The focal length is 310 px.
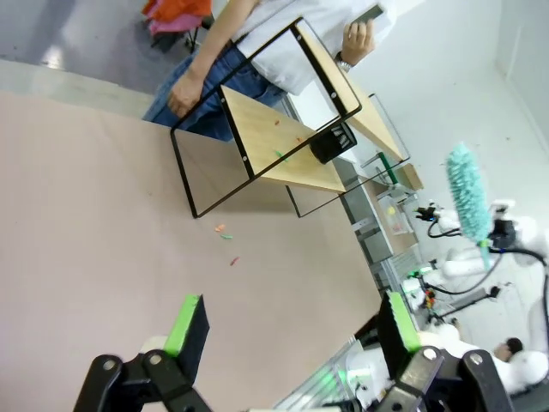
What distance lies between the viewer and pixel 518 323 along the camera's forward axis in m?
2.63

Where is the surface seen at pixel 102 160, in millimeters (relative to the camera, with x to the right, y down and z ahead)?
(-284, -82, 457)

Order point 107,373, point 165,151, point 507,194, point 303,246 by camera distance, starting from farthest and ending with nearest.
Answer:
point 507,194 > point 303,246 > point 165,151 > point 107,373

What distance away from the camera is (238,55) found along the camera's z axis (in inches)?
28.33

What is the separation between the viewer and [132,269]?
1.394ft

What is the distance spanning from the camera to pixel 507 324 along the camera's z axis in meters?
2.72

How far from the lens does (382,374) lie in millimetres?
904

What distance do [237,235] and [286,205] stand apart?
10.23 inches

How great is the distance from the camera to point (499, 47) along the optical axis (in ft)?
8.06

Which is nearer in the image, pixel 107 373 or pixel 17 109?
pixel 107 373

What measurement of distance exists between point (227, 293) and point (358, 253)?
2.355 feet

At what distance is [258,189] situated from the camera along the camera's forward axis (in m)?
0.80

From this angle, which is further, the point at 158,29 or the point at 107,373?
the point at 158,29

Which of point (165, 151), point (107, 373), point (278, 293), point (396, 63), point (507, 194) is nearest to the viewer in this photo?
point (107, 373)

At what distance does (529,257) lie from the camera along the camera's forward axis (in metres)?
0.78

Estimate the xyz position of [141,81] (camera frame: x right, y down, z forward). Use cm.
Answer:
(-86.2, -83.7, 176.7)

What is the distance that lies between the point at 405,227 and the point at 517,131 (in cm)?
197.3

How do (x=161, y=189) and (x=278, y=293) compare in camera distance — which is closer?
(x=161, y=189)

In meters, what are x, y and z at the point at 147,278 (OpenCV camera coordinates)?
(-0.193, 0.103, 0.438)

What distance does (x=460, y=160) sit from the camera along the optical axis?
2.129 feet

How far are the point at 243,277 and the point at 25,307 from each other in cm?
40.9

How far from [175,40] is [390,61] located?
6.141ft

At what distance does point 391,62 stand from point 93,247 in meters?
2.86
